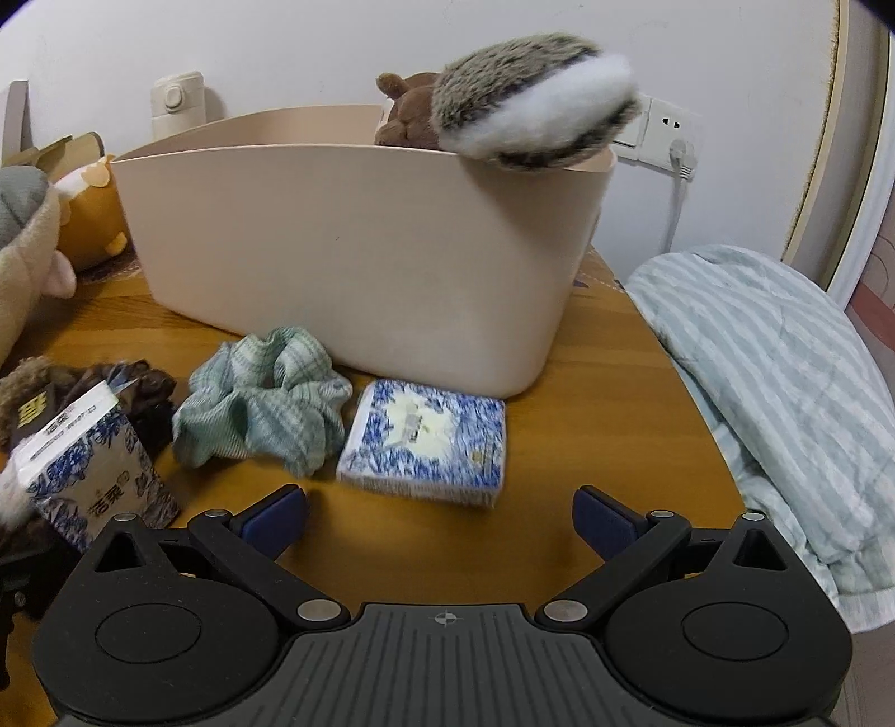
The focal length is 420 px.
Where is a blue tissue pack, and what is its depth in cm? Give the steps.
Pixel: (424, 441)
Endpoints: (350, 429), (505, 459)
Size in the image = sqrt((505 - 350)^2 + (459 - 429)^2) = 158 px
True size ≈ 6.5 cm
Distance from the camera = focal length * true size / size in the image = 420 * 6.5 / 158 = 17.3 cm
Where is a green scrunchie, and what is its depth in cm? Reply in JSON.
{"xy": [262, 407], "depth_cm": 13.5}
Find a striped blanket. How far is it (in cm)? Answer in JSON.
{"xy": [783, 391], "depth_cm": 24.4}
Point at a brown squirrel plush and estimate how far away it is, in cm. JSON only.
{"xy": [413, 117], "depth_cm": 13.8}
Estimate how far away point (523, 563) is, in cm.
15.0
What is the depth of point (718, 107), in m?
0.352
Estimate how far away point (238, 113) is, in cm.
36.7
